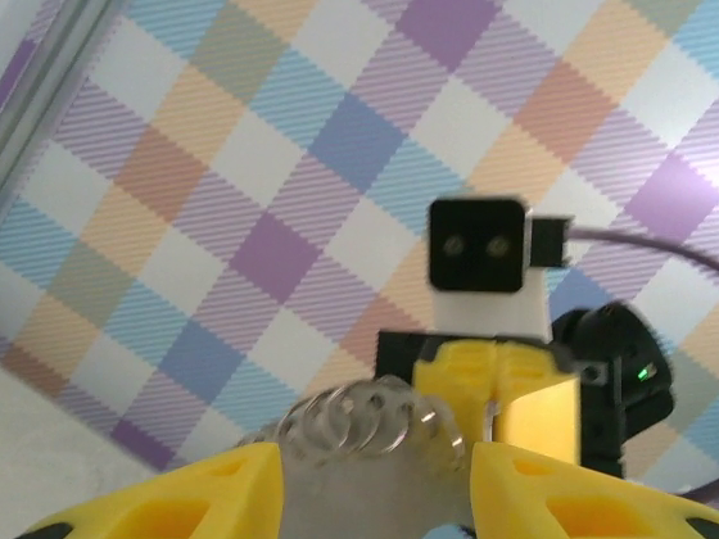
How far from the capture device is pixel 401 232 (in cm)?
62.9

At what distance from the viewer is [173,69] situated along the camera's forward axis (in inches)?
24.05

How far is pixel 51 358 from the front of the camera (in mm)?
685

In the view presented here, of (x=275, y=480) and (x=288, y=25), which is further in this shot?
(x=288, y=25)

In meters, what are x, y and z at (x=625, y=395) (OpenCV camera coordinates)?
(0.141, 0.067, 0.261)

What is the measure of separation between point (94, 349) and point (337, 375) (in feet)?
1.076

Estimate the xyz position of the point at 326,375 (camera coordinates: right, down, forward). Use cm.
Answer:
(-4.3, 14.0, 66.8)

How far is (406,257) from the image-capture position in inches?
24.94

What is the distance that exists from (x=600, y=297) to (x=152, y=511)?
0.646 m

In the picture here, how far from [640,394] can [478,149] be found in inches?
15.76

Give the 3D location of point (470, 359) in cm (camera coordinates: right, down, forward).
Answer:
(3.7, 3.0, 16.8)

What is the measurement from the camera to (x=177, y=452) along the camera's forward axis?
0.697m

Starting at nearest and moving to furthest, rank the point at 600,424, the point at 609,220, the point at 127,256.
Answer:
1. the point at 600,424
2. the point at 609,220
3. the point at 127,256

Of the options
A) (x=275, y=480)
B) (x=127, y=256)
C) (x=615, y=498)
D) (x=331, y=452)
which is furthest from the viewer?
(x=127, y=256)

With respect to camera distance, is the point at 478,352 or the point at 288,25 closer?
the point at 478,352

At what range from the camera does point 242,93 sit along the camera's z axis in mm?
611

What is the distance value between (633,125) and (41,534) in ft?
2.189

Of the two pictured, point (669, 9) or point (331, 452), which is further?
point (669, 9)

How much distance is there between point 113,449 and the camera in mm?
613

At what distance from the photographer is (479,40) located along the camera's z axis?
579 mm

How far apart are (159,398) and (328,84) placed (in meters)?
0.467

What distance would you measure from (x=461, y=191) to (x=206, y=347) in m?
0.386

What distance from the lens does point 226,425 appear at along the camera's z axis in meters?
0.687
